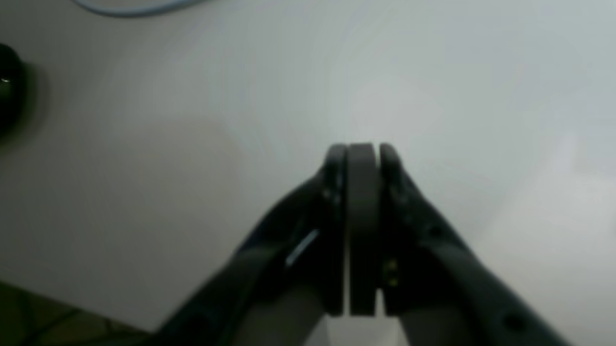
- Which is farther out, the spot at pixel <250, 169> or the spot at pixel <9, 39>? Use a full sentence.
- Between the spot at pixel <250, 169> and the spot at pixel <9, 39>, the more distant from the lens is the spot at pixel <9, 39>.
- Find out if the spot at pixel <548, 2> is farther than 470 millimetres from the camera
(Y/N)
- N.
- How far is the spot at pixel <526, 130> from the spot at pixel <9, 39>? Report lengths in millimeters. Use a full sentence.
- Between the spot at pixel <526, 130> and the spot at pixel <9, 39>, the distance is 375 millimetres.
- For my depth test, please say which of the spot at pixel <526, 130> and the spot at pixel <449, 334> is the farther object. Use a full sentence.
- For the spot at pixel <526, 130> versus the spot at pixel <449, 334>, the deeper object is the spot at pixel <526, 130>.
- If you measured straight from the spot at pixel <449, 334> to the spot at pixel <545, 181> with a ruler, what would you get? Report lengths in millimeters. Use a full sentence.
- The spot at pixel <449, 334> and the spot at pixel <545, 181> are 137 millimetres apart.
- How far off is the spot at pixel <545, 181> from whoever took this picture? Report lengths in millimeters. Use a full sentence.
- The spot at pixel <545, 181> lies at roughly 171 millimetres from the camera.
